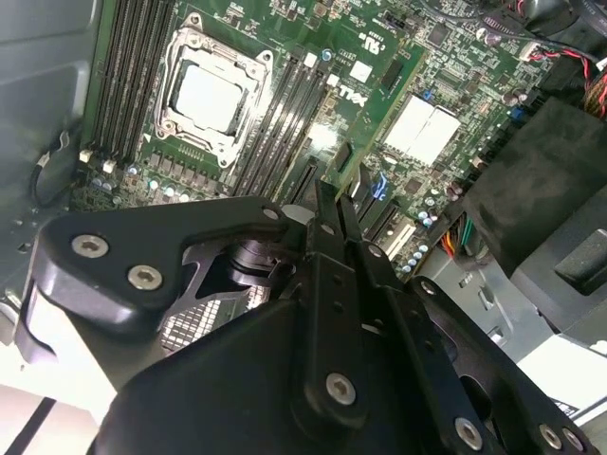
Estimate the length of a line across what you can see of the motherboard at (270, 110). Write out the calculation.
Real size ≈ 31.5 cm
Opposite edges: (92, 73), (481, 154)
Apparent size = √((481 − 92)² + (154 − 73)²) = 397 px
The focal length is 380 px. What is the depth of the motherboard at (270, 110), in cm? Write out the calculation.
Distance = focal length × real size ÷ apparent size = 380 × 31.5 ÷ 397 = 30.2 cm
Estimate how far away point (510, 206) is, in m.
0.245
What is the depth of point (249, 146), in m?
0.313
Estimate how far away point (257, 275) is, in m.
0.114
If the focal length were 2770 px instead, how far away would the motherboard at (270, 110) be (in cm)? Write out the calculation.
Distance = focal length × real size ÷ apparent size = 2770 × 31.5 ÷ 397 = 219.8 cm
